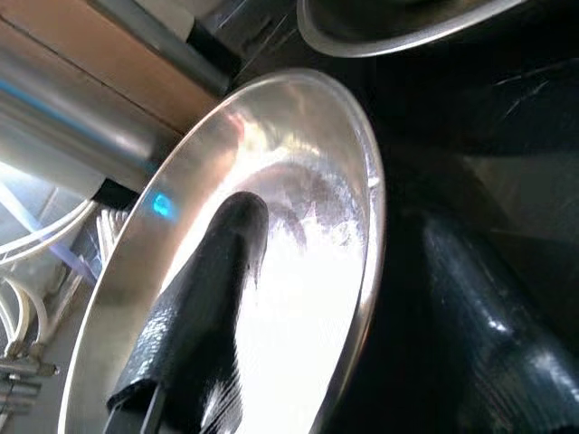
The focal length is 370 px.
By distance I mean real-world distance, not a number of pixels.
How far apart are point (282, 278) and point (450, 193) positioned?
0.217ft

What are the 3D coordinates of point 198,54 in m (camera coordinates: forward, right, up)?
(0.251, -0.064, 0.110)

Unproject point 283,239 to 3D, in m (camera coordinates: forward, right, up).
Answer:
(0.148, -0.003, -0.011)

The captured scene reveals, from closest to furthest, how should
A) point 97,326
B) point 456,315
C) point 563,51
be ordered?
1. point 456,315
2. point 563,51
3. point 97,326

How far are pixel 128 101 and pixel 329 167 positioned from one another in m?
0.162

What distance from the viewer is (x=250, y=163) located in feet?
0.603

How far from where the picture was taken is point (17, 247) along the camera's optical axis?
1.223 feet

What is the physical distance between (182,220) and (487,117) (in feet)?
0.523

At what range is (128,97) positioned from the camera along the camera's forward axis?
8.99 inches

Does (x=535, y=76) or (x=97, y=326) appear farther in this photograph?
(x=97, y=326)

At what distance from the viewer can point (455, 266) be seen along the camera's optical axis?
65mm

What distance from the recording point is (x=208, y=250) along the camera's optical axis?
2.86 inches

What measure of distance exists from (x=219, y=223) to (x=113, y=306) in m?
0.144

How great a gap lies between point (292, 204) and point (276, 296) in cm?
4.0

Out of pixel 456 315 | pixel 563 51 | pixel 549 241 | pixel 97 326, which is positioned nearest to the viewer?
pixel 456 315

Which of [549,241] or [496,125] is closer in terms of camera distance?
[549,241]

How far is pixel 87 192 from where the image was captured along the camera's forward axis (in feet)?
1.055

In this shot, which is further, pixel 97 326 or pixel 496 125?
pixel 97 326

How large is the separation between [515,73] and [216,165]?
14.0cm

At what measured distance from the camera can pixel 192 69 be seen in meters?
0.241

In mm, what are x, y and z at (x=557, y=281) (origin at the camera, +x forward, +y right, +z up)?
(78, 58, -15)

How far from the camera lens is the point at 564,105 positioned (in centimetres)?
10.0

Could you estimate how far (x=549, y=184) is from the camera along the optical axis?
9.3cm
